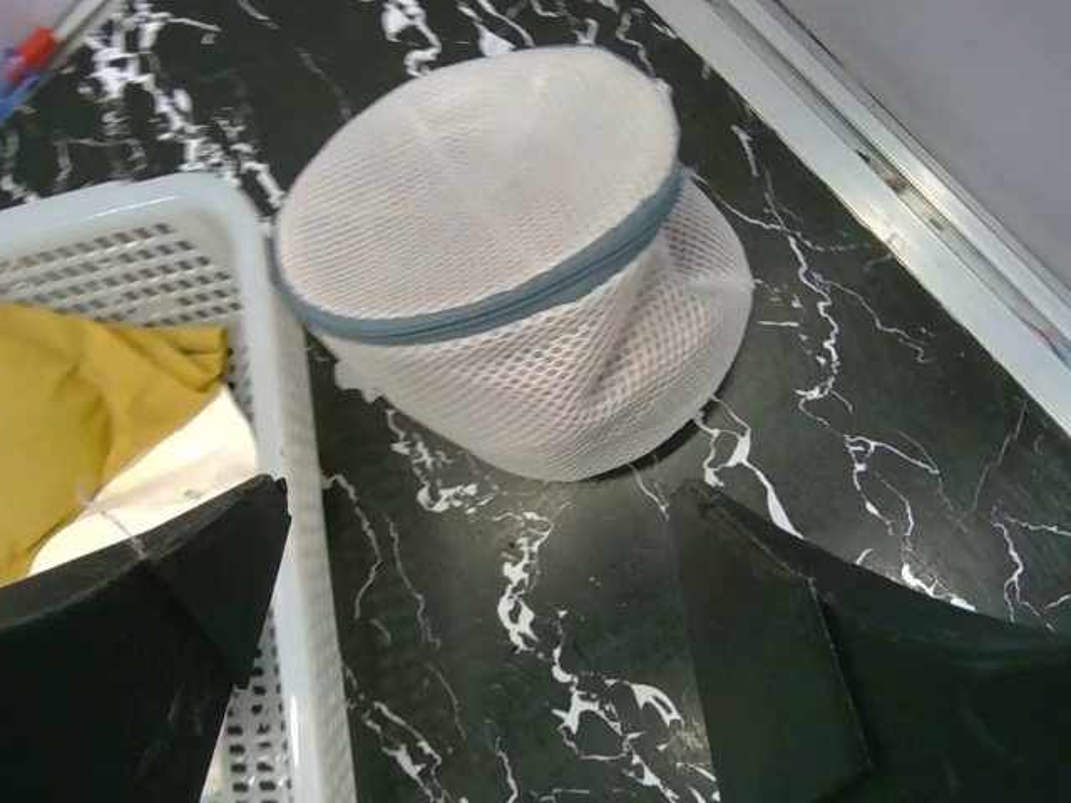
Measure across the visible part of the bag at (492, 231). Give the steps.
Real size ≈ 18.6 cm
Edges: (421, 78), (605, 471)
Apparent size = √((605 - 421)² + (471 - 78)²) = 434 px
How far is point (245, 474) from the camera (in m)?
0.359
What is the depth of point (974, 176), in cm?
33.3
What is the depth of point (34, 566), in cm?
37.5
